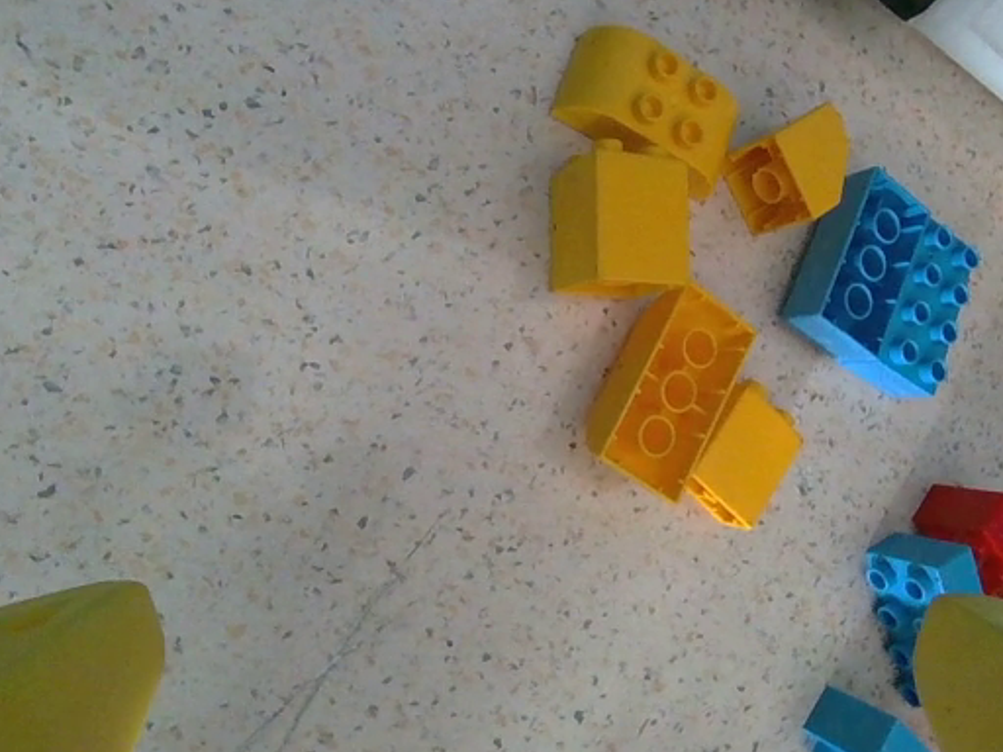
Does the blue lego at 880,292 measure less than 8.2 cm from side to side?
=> Yes
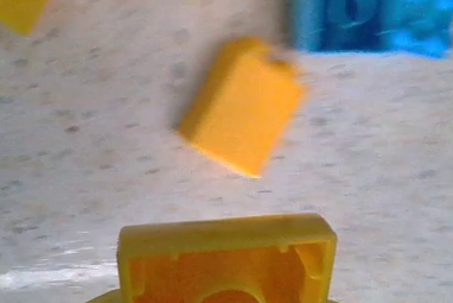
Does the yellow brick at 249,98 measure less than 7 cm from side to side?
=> Yes
